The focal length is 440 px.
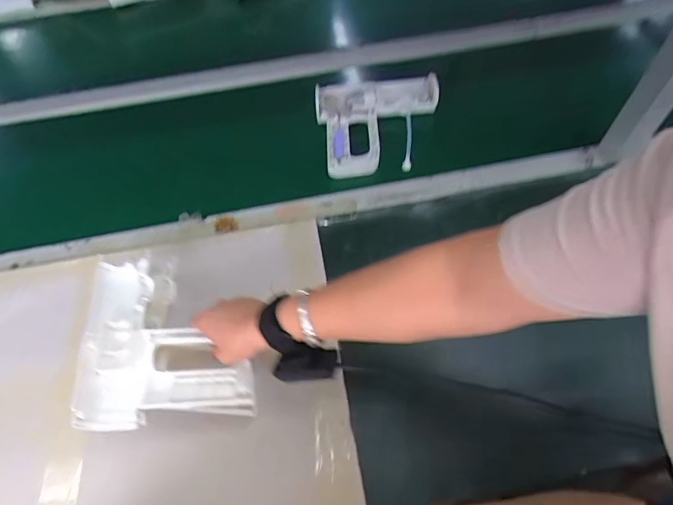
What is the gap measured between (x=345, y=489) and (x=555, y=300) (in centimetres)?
34.8

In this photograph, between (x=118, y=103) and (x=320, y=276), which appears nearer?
(x=320, y=276)

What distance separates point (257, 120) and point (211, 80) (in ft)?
0.39

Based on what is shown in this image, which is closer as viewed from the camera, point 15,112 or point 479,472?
point 479,472

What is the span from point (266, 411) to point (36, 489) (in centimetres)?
29.3

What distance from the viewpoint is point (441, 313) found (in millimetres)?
369

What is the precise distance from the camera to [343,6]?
125.1cm

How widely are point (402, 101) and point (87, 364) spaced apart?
62.7 cm

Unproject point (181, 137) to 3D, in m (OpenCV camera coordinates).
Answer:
(-0.324, -0.240, 0.916)

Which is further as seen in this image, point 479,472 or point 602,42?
point 602,42

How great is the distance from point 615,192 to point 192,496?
510 mm

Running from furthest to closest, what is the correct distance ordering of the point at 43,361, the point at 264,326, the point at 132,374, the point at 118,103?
the point at 118,103 > the point at 43,361 > the point at 132,374 > the point at 264,326

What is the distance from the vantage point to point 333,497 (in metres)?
0.50

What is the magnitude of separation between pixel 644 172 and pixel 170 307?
20.00 inches

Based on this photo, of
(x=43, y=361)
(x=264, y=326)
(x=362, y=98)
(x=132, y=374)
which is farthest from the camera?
(x=362, y=98)

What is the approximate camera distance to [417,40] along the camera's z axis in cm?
85.3

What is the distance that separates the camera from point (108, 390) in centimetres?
48.3

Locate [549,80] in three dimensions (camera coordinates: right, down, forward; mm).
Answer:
(469, -378, 963)

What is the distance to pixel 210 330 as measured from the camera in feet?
1.57

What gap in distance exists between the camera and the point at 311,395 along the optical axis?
54.3 cm

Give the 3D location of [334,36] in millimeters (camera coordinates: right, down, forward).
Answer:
(-6, -681, 1376)

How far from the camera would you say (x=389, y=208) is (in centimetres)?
68.1

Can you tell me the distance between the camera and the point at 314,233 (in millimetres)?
643
